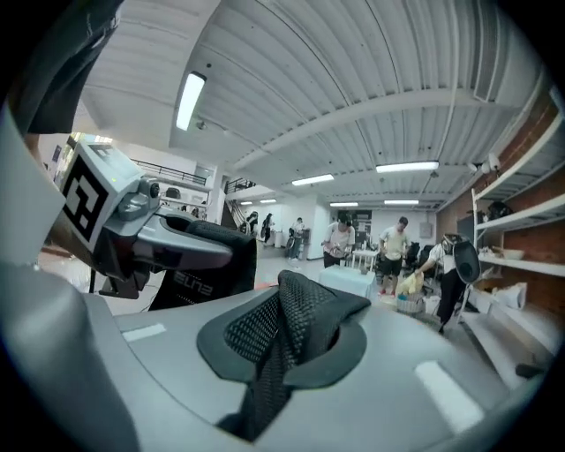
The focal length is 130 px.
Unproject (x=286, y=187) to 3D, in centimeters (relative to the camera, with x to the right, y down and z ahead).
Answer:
(9.2, -139.8, 513.0)

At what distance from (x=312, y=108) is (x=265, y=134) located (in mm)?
1130

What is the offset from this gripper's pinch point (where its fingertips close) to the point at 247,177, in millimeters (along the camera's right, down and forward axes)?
(-1205, -1595, 4137)

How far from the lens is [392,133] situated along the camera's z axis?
1680 mm

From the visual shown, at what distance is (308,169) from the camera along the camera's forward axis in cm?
374.5

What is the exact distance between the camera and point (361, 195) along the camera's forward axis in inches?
192.21

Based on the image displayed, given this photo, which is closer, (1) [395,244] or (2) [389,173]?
(1) [395,244]

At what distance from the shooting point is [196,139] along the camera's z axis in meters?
2.48

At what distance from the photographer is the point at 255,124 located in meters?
2.12

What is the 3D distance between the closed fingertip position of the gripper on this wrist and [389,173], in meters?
4.21

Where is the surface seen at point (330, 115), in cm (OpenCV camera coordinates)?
(70.0, -163.2, 164.1)

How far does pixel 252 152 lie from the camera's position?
3.11m

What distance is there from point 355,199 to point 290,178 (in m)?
2.77

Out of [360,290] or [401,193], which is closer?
[360,290]

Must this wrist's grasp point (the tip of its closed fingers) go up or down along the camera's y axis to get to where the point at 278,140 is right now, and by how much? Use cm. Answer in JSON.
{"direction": "up", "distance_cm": 169.7}

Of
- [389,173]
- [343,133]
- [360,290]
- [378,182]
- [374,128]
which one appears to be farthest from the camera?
[378,182]

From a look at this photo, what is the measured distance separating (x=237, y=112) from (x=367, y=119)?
2123mm

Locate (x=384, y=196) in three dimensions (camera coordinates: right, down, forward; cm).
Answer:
(378.0, -101.6, 432.4)

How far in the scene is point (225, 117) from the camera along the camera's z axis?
6.333ft

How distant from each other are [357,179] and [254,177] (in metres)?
3.36

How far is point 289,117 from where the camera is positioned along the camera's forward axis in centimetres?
190.0

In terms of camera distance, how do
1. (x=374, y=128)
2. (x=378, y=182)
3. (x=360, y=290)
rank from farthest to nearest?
(x=378, y=182) → (x=374, y=128) → (x=360, y=290)

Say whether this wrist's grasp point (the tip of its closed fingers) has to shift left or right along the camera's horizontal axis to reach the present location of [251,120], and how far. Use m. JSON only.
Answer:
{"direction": "left", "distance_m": 0.579}

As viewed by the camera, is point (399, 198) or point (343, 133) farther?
point (399, 198)

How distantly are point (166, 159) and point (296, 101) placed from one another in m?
8.81

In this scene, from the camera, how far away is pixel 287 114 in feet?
5.99

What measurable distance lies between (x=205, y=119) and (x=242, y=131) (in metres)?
0.75
